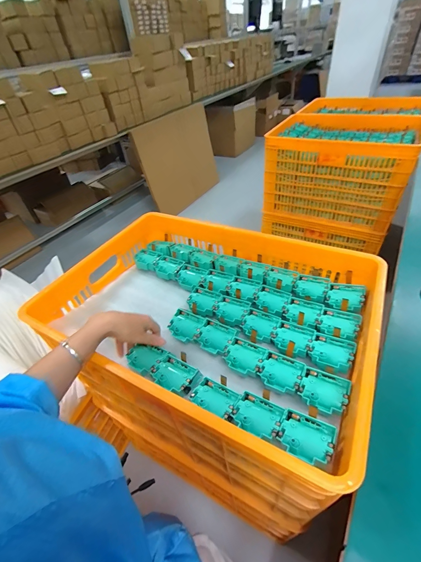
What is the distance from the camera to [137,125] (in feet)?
6.395

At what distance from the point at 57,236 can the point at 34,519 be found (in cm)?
266.0

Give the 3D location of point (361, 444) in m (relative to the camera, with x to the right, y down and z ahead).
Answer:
(0.184, 0.199, 0.327)

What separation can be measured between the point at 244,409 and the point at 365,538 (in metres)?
0.197

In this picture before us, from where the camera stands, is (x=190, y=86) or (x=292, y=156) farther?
(x=190, y=86)

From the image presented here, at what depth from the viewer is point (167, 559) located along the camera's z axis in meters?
0.389

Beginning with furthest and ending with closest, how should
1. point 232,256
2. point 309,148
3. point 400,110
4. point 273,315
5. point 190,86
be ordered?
1. point 190,86
2. point 400,110
3. point 309,148
4. point 232,256
5. point 273,315

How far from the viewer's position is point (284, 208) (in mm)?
1503

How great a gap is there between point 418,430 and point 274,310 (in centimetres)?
30.6

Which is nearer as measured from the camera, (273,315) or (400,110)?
(273,315)

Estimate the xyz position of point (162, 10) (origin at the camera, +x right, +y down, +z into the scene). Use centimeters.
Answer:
(-33.6, -187.5, 185.8)

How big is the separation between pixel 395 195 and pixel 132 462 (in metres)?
1.587

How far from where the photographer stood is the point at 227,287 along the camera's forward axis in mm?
674

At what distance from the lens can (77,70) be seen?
152.5cm

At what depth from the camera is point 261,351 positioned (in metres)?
0.523

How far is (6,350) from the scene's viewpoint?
791 mm

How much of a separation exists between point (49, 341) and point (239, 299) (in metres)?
0.406

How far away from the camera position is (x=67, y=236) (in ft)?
7.735

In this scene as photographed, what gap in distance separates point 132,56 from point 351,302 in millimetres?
2074

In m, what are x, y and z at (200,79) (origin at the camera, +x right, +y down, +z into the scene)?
(-0.090, -1.799, 2.388)

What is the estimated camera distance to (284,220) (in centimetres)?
155.9

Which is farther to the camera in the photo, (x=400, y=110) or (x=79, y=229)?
(x=79, y=229)

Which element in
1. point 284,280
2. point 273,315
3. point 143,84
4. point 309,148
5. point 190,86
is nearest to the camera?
point 273,315
